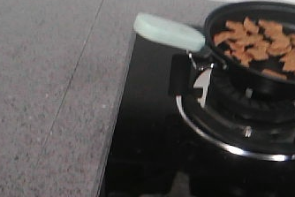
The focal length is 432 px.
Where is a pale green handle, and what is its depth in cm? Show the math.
Pixel: (168, 29)
Edges: (133, 23), (205, 43)
Apparent span = sqrt((205 - 133)^2 + (43 - 23)^2) = 75 px
Physical span ≈ 6.5 cm
Distance from the camera = focal length * physical span / apparent span = 432 * 6.5 / 75 = 37.4 cm
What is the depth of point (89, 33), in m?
0.571
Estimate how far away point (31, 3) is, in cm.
62.0
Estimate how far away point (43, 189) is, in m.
0.368
